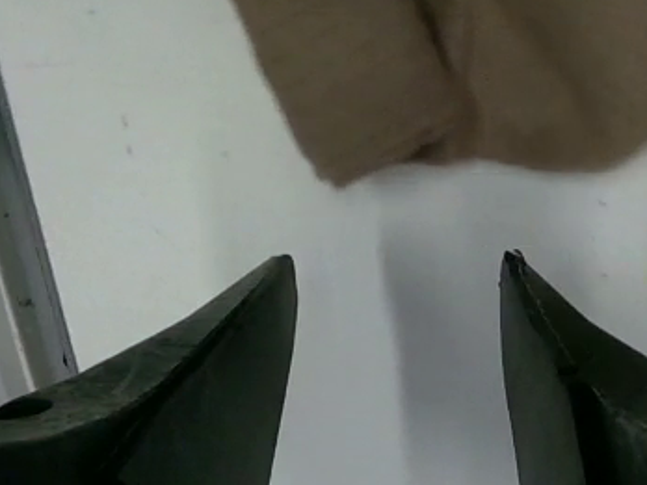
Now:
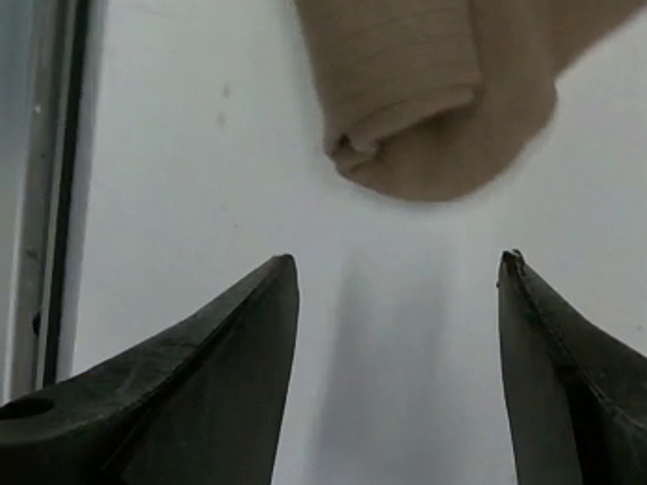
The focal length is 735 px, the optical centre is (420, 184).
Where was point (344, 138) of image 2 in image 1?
moved
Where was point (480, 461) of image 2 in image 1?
[477, 434]
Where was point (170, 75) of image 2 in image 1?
[73, 119]
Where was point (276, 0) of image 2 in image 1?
[137, 24]
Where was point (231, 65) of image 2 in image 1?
[120, 97]
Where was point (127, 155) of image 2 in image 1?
[64, 201]
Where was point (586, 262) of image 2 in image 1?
[522, 217]
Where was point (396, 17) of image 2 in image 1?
moved
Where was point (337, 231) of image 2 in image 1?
[266, 233]
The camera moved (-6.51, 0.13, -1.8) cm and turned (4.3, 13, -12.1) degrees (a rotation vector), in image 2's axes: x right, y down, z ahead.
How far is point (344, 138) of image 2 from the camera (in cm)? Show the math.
Same point in image 1: it moved, so can't triangulate
Estimated depth ≈ 17.1 cm
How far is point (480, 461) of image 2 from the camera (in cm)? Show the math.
Same point in image 1: (477, 434)
Lens distortion: small
With the camera's turn undone = (477, 434) rotated by (-4.3, -13, 12.1) degrees = (247, 491)
Disparity in x = 247 - 480 = -233 px
Pixels from centre = 247 - 420 = -173 px
Depth = (focal length · move right - pixels from centre · move ahead) / disparity = (735 · (-6.51) - (-173) · (-1.8)) / (-233) = (-4784.85 - 311.4) / (-233) = -5096.25 / (-233) = 21.9 cm
